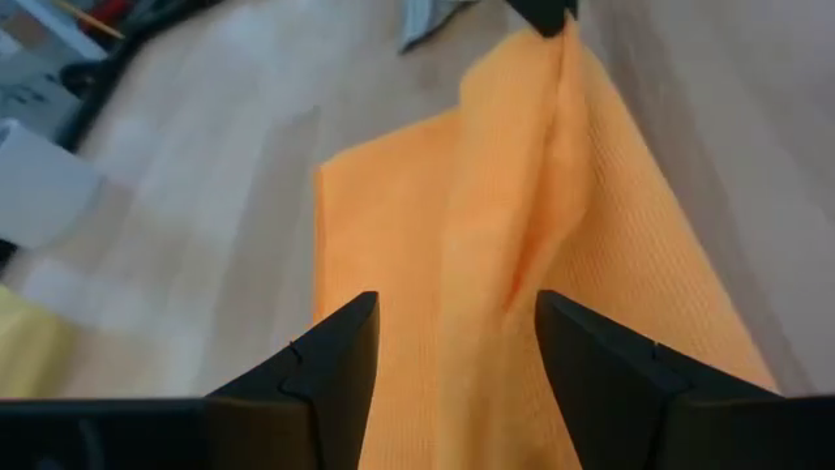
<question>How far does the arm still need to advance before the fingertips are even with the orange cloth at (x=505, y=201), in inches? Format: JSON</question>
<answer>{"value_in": 2.0}</answer>
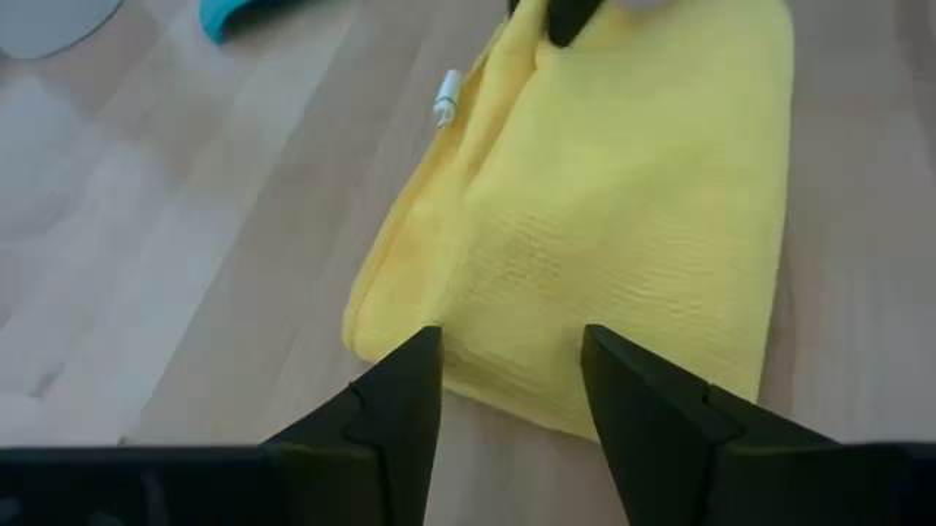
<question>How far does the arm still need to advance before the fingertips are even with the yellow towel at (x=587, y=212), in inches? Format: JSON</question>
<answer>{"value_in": 0.8}</answer>
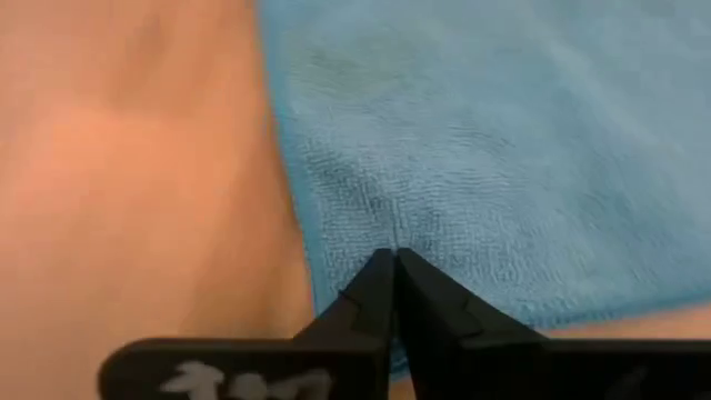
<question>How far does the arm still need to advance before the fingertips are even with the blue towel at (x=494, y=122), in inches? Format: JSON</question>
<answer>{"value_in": 1.3}</answer>
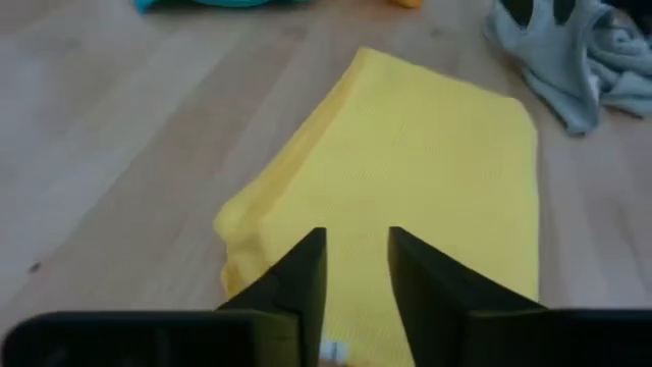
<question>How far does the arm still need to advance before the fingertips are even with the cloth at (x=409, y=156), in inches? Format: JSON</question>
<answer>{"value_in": 4.8}</answer>
